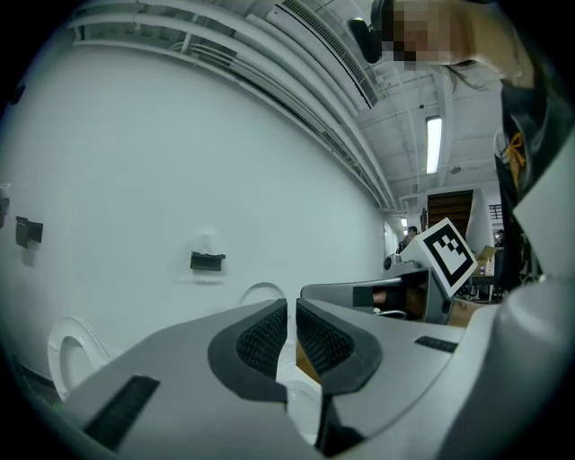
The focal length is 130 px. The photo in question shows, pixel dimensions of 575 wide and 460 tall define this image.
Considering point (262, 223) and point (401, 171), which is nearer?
point (262, 223)

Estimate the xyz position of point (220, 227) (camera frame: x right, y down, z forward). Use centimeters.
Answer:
(-41.1, -1.7, 76.2)

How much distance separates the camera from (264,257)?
3.128 ft

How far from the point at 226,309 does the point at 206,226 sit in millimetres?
517

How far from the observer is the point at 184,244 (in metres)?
0.618

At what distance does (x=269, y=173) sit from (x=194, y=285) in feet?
3.076

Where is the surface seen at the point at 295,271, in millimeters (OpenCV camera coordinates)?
(52, 357, 1144)

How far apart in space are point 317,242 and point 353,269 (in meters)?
1.077

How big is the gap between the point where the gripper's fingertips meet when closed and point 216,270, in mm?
737

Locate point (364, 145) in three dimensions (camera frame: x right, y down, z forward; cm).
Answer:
(95.8, -109.3, 143.3)

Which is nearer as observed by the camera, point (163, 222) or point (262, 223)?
point (163, 222)

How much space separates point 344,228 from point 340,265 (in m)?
0.522

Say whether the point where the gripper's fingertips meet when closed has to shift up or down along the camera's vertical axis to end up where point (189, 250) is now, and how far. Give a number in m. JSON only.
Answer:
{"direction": "down", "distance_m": 0.052}

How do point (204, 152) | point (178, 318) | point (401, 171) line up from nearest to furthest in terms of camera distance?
point (178, 318)
point (204, 152)
point (401, 171)

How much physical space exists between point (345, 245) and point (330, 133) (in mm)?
1514

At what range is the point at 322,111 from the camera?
1073 millimetres

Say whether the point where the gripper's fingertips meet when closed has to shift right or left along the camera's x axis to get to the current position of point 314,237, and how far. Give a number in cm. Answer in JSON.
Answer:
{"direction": "right", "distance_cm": 25.5}

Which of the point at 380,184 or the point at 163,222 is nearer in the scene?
the point at 163,222

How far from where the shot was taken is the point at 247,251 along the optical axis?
0.869 meters

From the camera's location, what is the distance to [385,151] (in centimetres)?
183.3

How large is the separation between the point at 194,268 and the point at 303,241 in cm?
89.1

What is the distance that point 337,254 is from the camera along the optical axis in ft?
5.421

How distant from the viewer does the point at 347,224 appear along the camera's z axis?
1.920 metres

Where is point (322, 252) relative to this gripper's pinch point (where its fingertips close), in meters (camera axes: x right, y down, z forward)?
(0.362, 0.191, 1.336)

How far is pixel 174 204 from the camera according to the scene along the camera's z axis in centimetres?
58.8

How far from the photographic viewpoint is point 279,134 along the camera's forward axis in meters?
1.141

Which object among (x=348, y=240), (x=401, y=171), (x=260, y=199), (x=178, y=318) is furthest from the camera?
(x=401, y=171)
